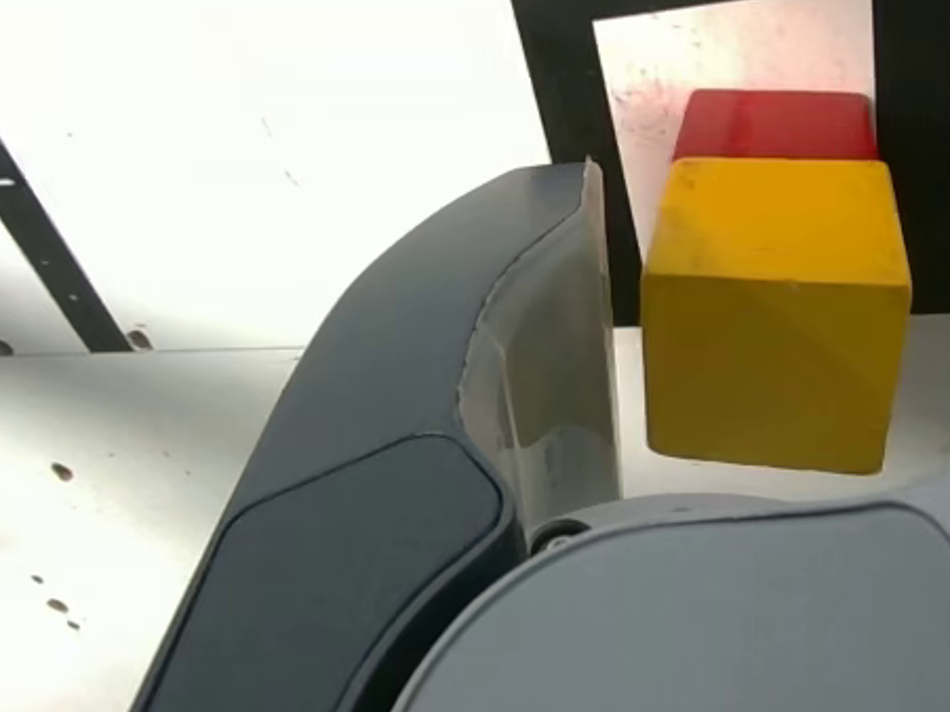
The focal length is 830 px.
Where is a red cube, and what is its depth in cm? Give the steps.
Location: (774, 125)
Opposite edges: (683, 123), (871, 126)
Apparent size = sqrt((871 - 683)**2 + (126 - 123)**2) = 188 px
Physical size ~ 3.9 cm
Distance from the camera = focal length * physical size / apparent size = 830 * 3.9 / 188 = 17.2 cm
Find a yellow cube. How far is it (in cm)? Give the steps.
Location: (778, 310)
Opposite edges: (642, 313), (906, 317)
Apparent size = sqrt((906 - 642)**2 + (317 - 313)**2) = 264 px
Physical size ~ 4.0 cm
Distance from the camera = focal length * physical size / apparent size = 830 * 4.0 / 264 = 12.6 cm
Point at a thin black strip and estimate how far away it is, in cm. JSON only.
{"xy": [11, 194], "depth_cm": 25.7}
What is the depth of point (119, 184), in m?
0.245
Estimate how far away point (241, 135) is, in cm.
22.7
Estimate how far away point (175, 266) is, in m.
0.259
